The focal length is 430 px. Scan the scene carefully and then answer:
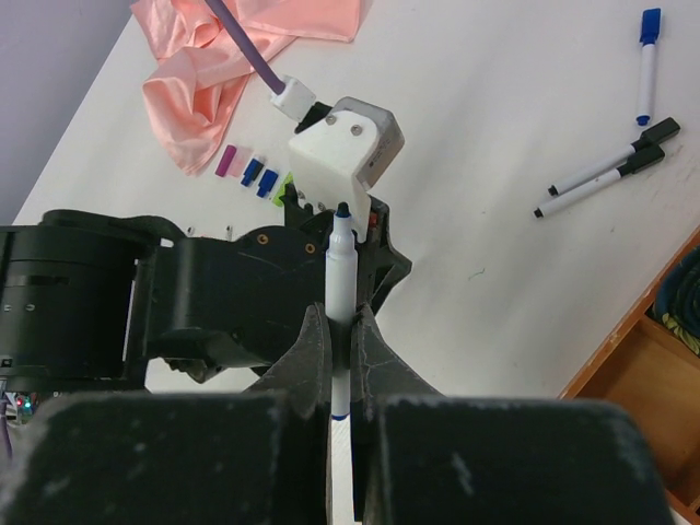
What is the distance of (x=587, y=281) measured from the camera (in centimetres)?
34.5

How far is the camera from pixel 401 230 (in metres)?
0.423

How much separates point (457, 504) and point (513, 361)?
0.354 metres

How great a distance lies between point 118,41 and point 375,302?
707mm

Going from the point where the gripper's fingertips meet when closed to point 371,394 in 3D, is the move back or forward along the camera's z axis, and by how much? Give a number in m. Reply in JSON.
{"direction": "back", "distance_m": 0.074}

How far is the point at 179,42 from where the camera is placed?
62.9 centimetres

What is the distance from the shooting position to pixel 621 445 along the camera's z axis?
0.032 m

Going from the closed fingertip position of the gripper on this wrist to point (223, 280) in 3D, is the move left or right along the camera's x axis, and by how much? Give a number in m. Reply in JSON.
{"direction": "left", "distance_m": 0.045}

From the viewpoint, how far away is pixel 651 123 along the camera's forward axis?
351 mm

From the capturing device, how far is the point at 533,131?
1.285ft

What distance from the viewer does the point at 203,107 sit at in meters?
0.563

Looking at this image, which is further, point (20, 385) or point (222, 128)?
point (222, 128)

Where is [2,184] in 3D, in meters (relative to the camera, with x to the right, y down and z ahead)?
(-0.610, -0.140, 0.743)

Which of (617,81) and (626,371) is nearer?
(626,371)

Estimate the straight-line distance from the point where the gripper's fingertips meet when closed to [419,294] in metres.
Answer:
0.260

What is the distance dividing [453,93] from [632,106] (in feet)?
0.524

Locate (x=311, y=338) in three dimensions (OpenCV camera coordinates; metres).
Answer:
(-0.010, 0.019, 0.109)

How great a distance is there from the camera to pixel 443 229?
406 mm

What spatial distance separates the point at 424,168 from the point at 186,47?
1.193 ft

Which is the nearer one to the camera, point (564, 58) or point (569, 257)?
point (569, 257)

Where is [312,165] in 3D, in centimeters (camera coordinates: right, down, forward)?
(-2.1, -5.5, 23.8)

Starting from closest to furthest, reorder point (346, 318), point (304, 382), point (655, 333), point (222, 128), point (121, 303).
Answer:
point (304, 382) → point (346, 318) → point (121, 303) → point (655, 333) → point (222, 128)

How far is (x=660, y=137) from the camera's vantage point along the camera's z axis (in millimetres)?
337

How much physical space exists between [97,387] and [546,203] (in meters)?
0.348

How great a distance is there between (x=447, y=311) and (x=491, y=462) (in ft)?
1.195

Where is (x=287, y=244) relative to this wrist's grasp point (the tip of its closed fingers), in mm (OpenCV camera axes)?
(-24, -25, 24)

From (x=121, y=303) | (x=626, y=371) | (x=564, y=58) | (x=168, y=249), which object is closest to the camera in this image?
(x=168, y=249)
